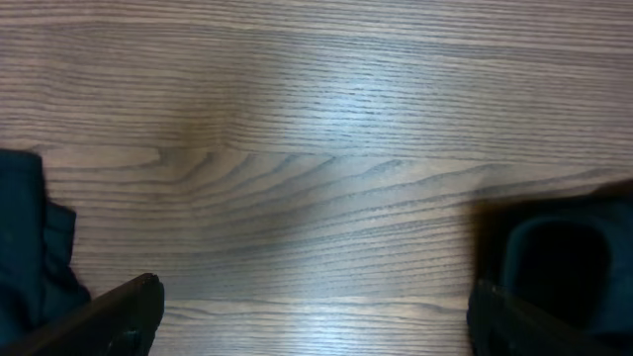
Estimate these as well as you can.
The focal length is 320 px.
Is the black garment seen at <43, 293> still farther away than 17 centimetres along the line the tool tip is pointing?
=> no
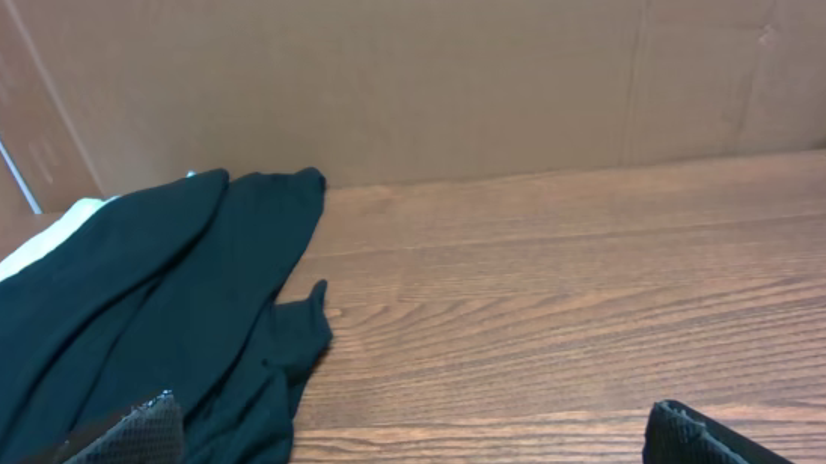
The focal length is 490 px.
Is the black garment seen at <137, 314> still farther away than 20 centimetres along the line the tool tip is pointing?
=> yes
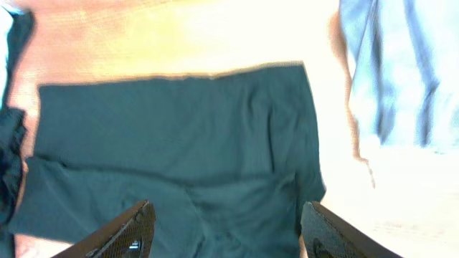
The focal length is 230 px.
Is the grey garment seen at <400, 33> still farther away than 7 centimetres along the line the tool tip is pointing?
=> yes
